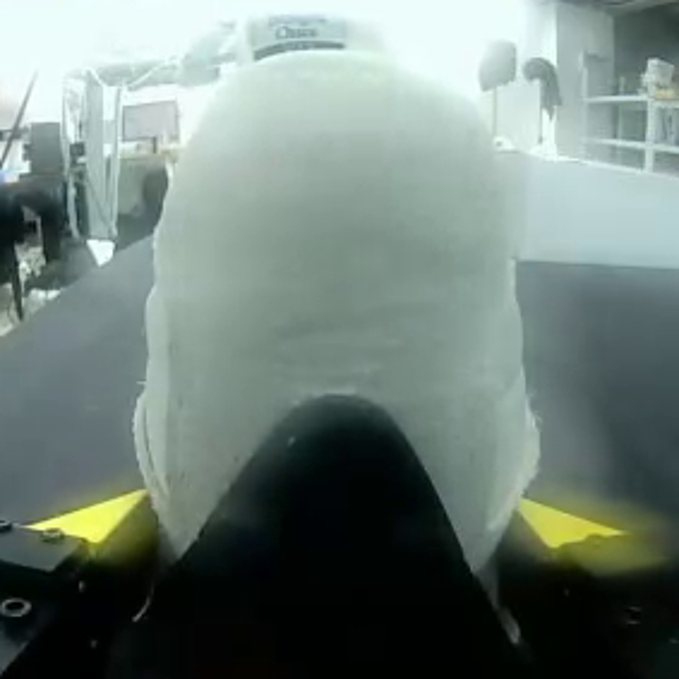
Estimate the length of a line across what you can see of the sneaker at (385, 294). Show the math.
Physical size ≈ 6.1 cm
Edge pixels: (153, 280), (517, 303)
Size in the image = √((517 - 153)² + (303 - 280)²) = 365 px
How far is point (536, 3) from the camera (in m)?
4.088
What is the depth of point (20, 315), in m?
1.839
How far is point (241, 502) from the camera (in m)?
0.070
